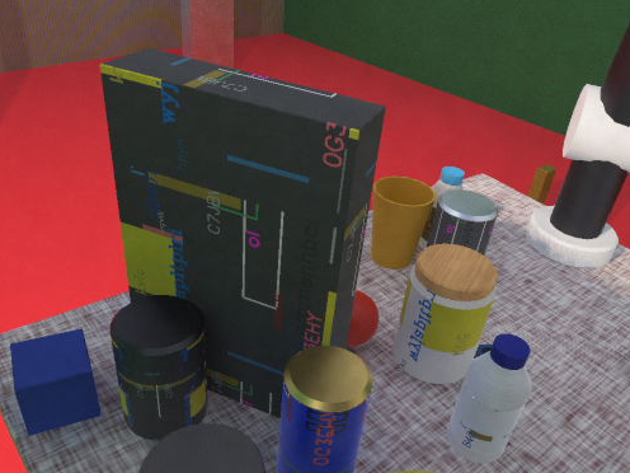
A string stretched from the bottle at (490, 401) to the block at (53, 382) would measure 360 millimeters.
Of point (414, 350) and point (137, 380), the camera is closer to point (137, 380).
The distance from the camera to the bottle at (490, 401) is 459 millimeters.
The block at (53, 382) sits 469 millimeters from the camera.
